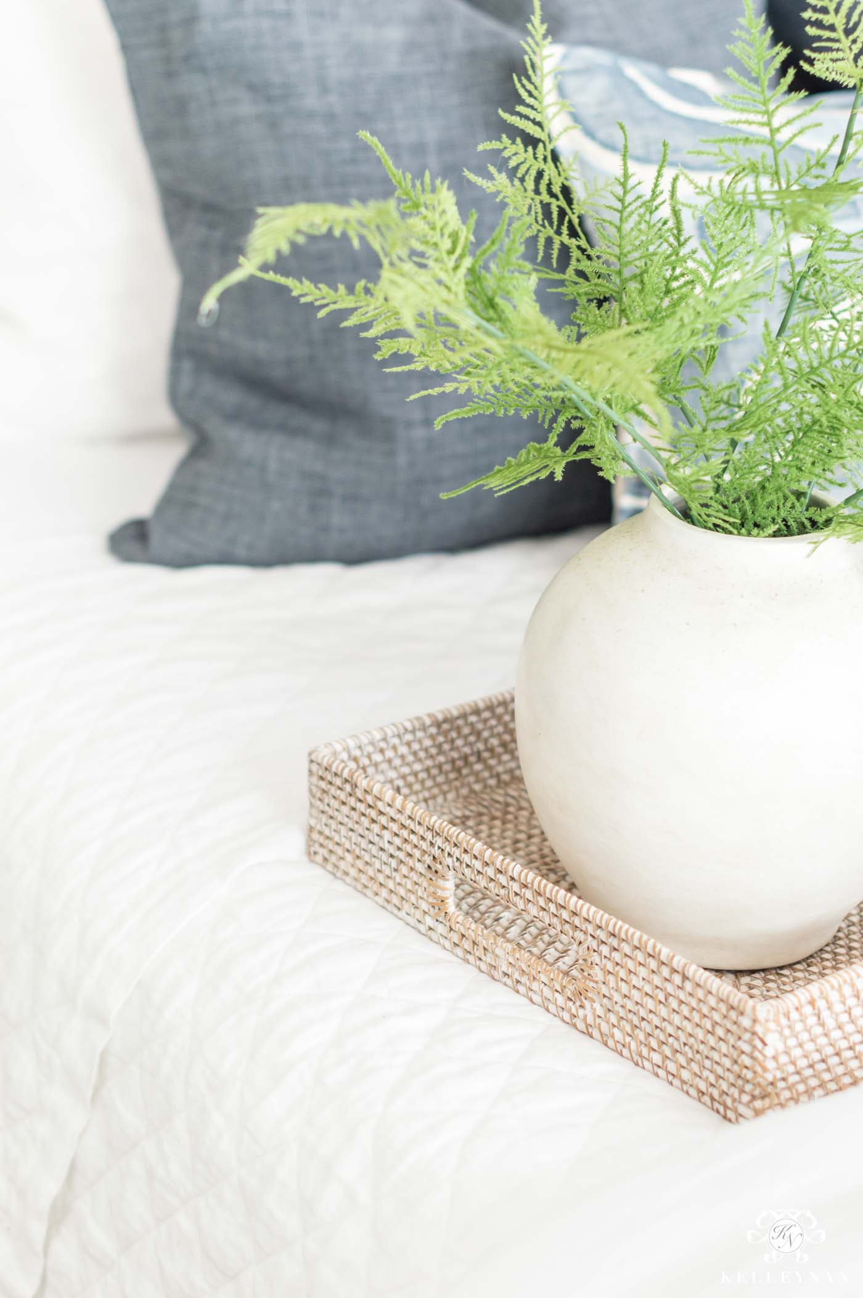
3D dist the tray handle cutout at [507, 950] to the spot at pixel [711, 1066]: 143 mm
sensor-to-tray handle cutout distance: 1062 mm
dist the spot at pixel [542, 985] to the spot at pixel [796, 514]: 282 mm
